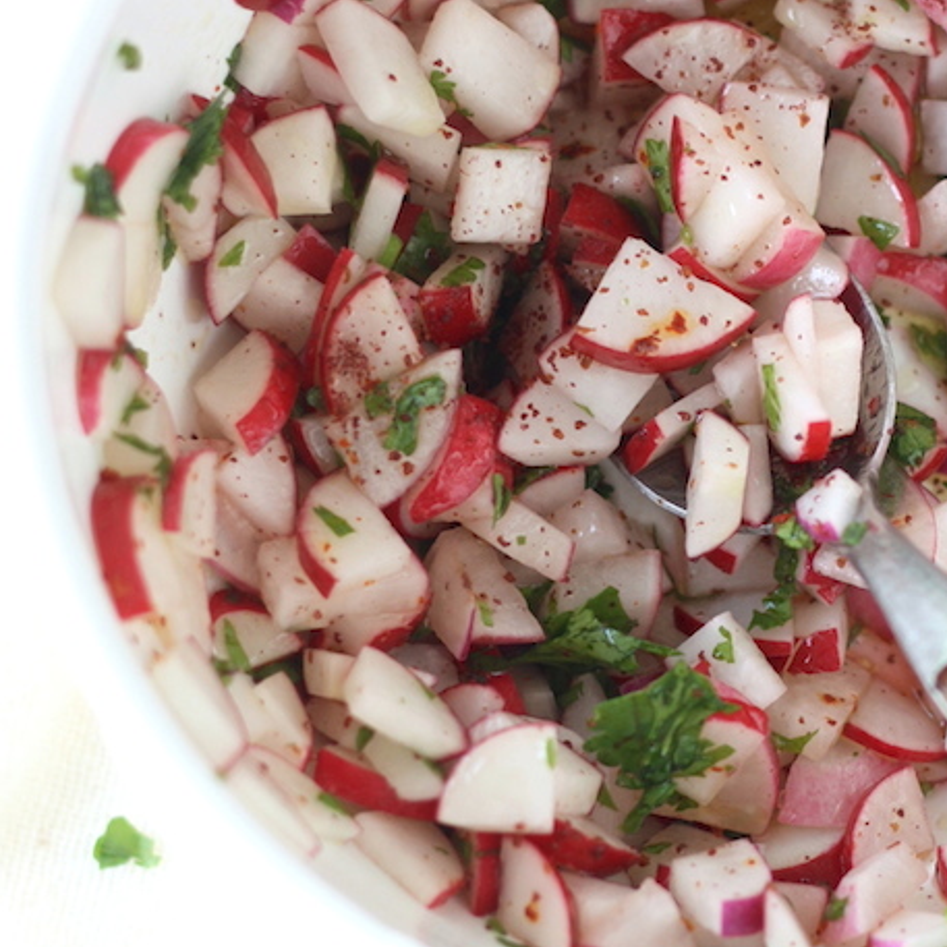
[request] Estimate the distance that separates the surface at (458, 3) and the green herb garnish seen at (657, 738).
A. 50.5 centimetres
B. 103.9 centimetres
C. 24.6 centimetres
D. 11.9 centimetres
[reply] D
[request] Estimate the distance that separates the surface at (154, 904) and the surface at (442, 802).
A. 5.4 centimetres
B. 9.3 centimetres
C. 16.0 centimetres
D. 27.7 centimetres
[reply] B
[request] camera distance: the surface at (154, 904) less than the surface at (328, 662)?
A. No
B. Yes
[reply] A
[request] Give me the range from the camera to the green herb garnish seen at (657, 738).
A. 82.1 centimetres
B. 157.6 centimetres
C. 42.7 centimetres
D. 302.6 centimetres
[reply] C
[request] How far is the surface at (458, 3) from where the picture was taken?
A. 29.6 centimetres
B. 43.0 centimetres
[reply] B
